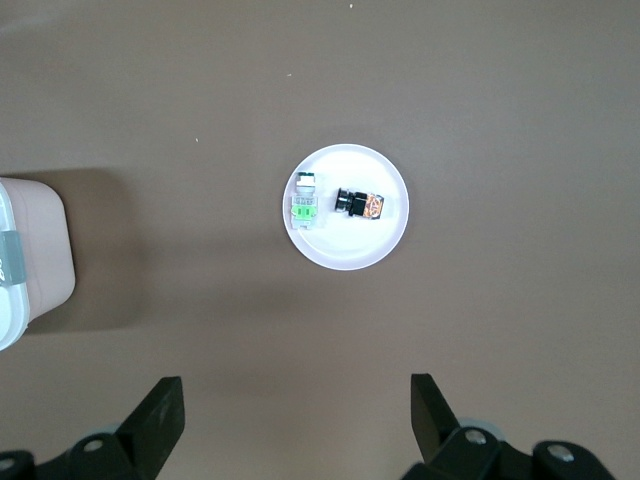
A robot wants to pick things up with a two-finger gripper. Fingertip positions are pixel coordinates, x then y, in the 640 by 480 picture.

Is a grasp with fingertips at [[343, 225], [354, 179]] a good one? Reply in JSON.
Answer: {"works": true}

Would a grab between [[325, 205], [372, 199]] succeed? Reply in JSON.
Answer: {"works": false, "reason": "finger_hits_object"}

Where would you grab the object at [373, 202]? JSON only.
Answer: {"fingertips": [[356, 222], [362, 184]]}

